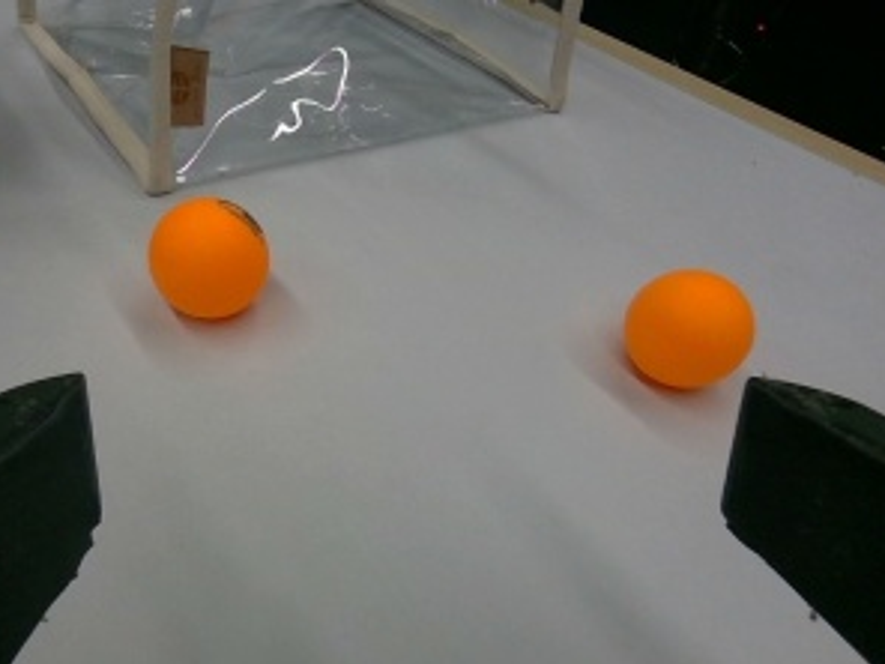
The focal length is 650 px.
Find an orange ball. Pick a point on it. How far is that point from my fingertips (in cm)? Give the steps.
Where the fingertips would meet: at (406, 396), depth: about 11.2 cm
Orange ball: at (207, 246), depth: about 20.3 cm
Ahead = object depth - fingertip depth = 20.3 - 11.2 = 9.1 cm
Right of the fingertips: about -5.5 cm
Down from the fingertips: about -4.1 cm
Total distance = sqrt(ahead^2 + right^2 + down^2) = sqrt(9.1^2 + (-5.5)^2 + (-4.1)^2) = 11.4 cm
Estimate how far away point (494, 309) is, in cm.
24.7
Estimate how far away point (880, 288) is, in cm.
28.4
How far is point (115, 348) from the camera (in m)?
0.21
